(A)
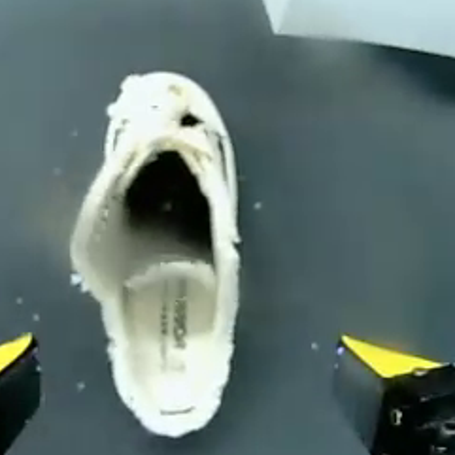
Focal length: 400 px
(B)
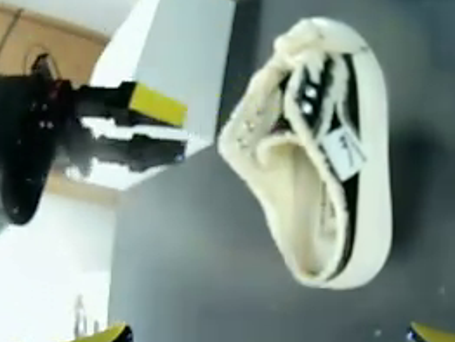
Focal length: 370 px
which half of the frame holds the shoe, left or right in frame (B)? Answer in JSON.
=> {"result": "right"}
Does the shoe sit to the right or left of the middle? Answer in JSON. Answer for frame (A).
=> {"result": "left"}
